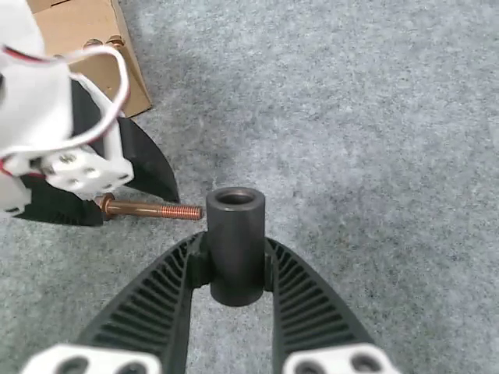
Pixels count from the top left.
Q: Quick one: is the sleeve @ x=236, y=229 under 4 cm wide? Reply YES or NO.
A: YES.
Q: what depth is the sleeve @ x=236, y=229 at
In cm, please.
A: 11.6
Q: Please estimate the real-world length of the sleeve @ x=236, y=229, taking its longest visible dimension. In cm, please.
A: 4.3
